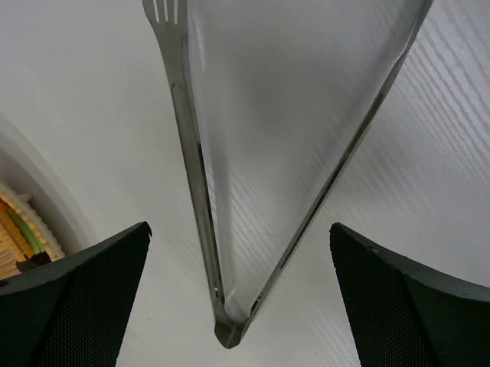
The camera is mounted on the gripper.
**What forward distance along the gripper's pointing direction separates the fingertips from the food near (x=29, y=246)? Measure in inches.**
1.4

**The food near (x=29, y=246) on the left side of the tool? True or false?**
True.

